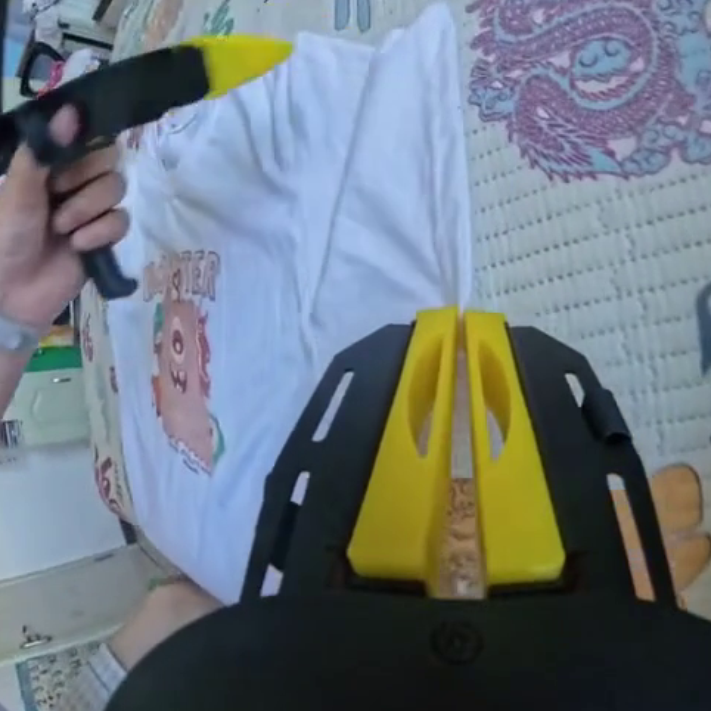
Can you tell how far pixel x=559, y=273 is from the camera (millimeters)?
Roughly 157 mm.
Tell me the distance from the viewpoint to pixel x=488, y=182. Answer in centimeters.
Roughly 17.6 cm.
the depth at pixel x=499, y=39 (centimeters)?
Roughly 16.3 cm.
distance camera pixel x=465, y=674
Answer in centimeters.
Roughly 4.2 cm.
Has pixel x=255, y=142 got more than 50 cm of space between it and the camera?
No.
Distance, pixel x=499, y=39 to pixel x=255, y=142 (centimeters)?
Roughly 21.4 cm.
